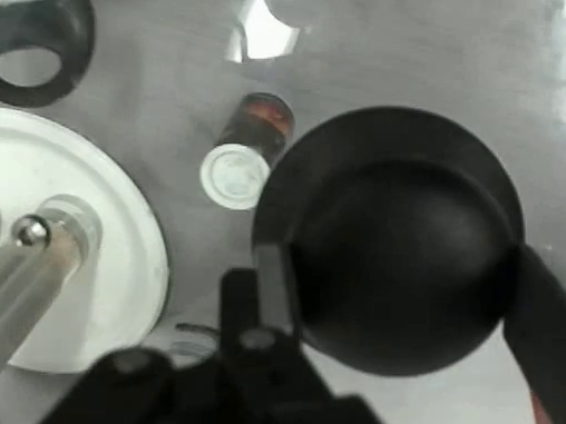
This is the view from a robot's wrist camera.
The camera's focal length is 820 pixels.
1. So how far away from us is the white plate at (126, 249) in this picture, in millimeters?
606mm
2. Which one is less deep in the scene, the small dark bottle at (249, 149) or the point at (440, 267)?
The point at (440, 267)
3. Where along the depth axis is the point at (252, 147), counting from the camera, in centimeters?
45.8cm
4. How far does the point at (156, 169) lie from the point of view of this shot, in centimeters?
57.5cm
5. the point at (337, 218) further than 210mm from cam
No
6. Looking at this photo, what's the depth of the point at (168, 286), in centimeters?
62.0cm
